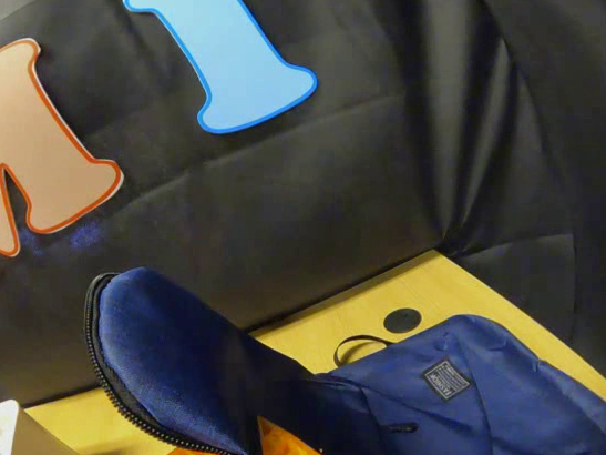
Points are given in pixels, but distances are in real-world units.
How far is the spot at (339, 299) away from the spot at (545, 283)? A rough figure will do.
327 mm.
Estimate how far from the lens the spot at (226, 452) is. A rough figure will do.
90 mm.
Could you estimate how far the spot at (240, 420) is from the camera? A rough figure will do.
109 mm.
